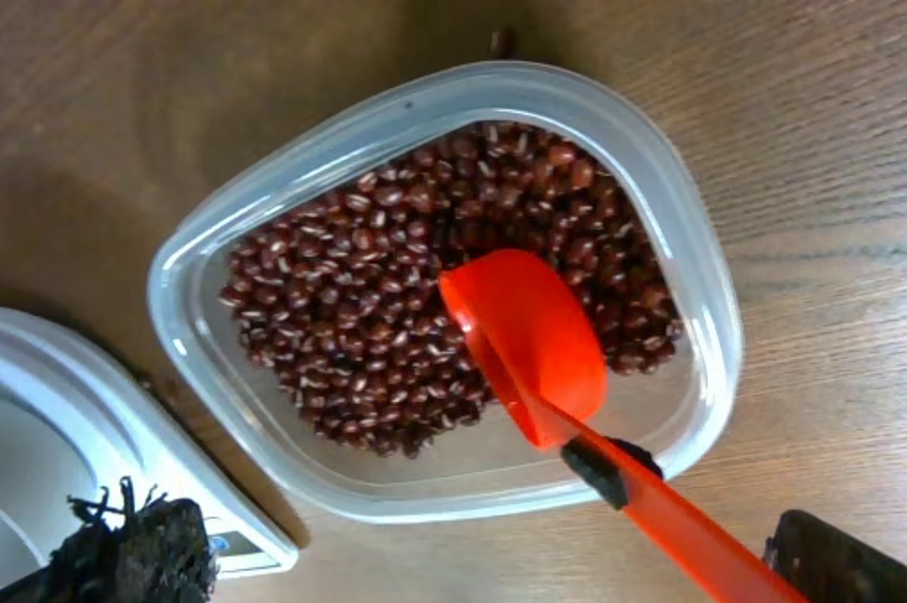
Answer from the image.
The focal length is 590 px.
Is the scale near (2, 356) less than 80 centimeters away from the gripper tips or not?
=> Yes
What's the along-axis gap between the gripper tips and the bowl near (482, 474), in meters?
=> That'd be 0.077 meters.
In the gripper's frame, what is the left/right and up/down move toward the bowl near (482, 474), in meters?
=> Move 0.004 meters to the left and 0.050 meters down.
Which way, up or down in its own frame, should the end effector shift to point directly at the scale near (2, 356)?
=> It's down.
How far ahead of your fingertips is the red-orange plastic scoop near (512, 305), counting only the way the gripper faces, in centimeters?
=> That'd be 7.1 centimeters.
